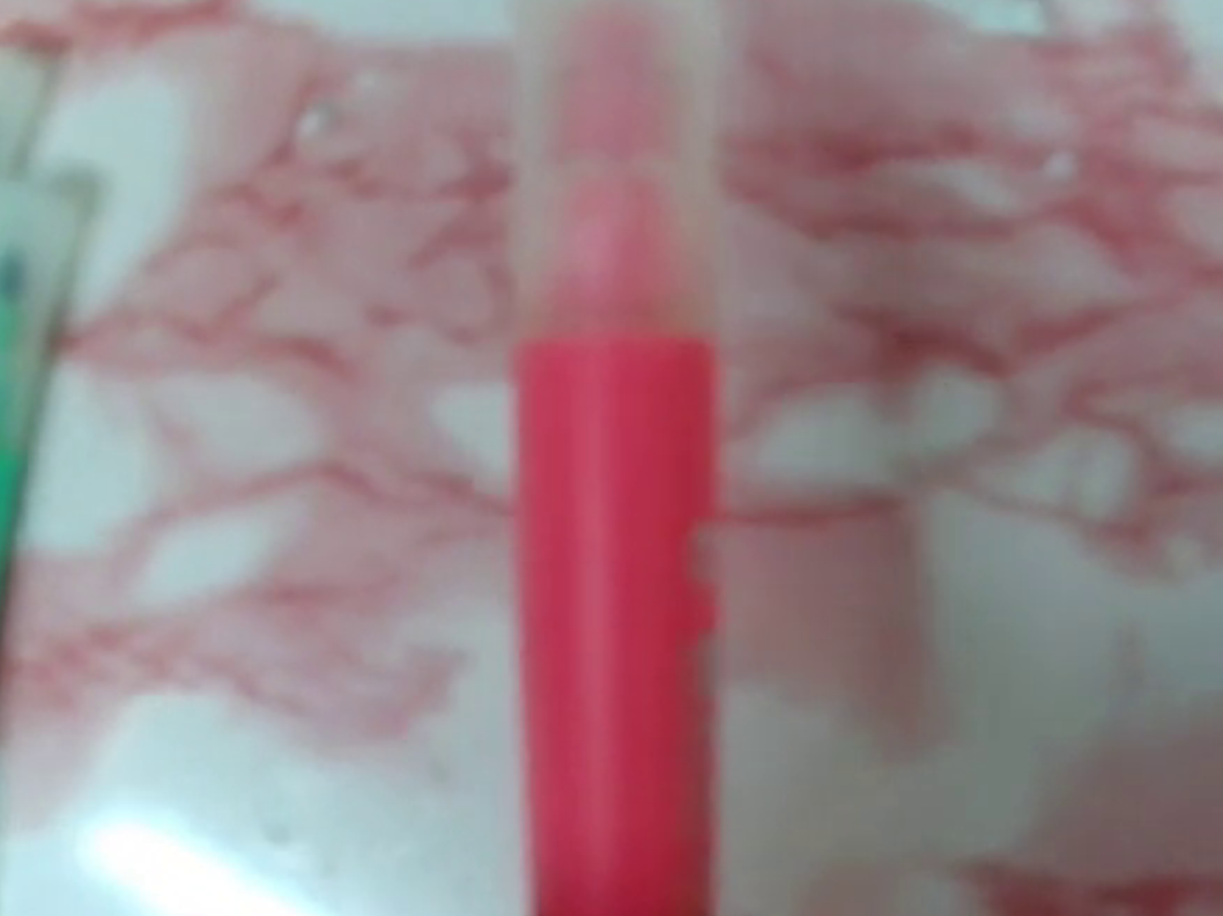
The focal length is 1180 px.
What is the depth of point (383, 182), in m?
0.148
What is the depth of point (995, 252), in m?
0.139
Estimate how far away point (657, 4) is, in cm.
8.5
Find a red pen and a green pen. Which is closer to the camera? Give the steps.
Red pen: at (615, 196), depth ≈ 8.2 cm
Green pen: at (26, 233), depth ≈ 15.0 cm
Depths: 8.2 < 15.0
Closer: red pen
